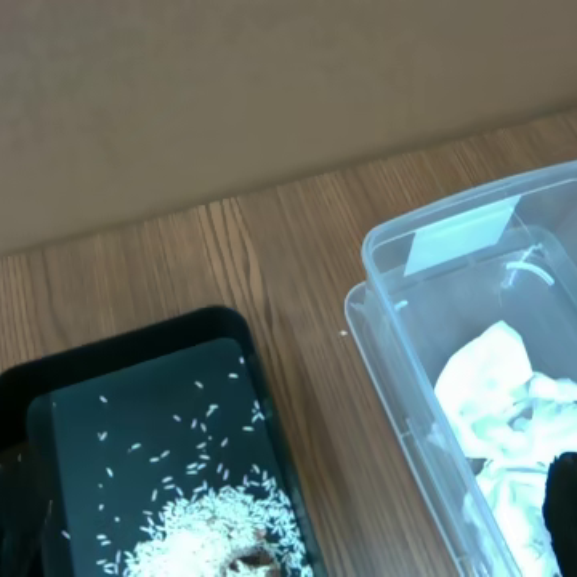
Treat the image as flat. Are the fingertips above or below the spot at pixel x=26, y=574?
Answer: Above
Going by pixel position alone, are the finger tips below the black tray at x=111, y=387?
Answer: Yes
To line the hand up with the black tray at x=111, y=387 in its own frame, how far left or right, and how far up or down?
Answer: Left: 14.4cm / down: 16.8cm
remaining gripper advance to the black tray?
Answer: 25.1cm
